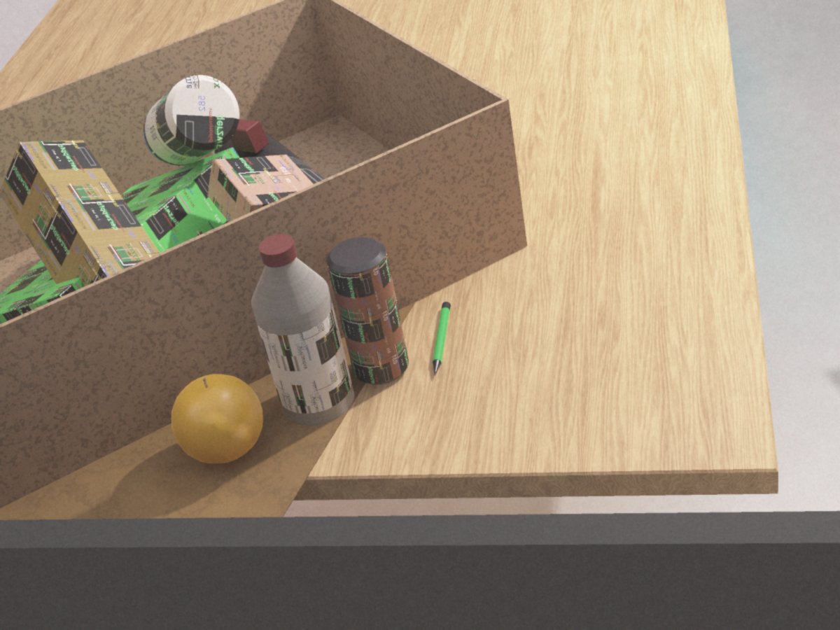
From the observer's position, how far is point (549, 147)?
150.3 centimetres

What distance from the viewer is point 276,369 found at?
1.152m

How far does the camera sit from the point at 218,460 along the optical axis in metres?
1.131

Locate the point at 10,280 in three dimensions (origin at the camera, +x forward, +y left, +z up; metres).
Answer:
(1.448, 0.450, 0.038)

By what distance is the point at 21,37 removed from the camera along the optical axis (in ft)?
12.487

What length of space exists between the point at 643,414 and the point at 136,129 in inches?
27.61

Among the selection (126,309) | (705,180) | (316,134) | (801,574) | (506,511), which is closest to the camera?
(801,574)

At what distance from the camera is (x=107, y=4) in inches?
80.88

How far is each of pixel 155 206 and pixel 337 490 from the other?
356 millimetres

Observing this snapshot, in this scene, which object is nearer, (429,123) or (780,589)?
(780,589)

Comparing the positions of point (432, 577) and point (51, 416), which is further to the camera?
point (51, 416)

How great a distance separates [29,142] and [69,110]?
0.708 feet

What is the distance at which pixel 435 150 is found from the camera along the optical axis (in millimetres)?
1232

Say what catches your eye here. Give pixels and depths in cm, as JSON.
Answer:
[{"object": "pen", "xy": [441, 336], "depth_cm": 124.2}, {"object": "box", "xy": [73, 212], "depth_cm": 119.9}]

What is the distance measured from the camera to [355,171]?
1.194 metres

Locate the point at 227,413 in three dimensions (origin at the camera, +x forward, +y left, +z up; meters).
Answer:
(1.115, 0.163, -0.083)

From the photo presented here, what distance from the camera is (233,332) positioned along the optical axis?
3.949 ft

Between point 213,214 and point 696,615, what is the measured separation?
2.601ft
